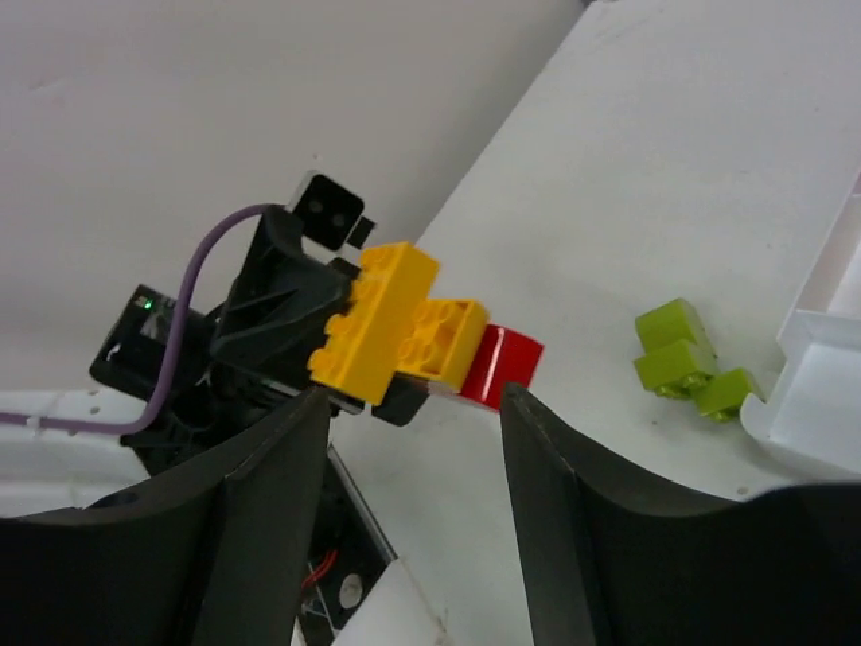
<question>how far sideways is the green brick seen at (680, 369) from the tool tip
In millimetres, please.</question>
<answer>right 142 millimetres</answer>
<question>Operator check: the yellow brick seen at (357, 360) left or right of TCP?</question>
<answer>left</answer>
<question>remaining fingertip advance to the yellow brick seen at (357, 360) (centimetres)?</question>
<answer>4 centimetres</answer>
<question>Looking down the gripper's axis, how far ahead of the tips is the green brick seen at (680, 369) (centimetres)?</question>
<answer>9 centimetres</answer>
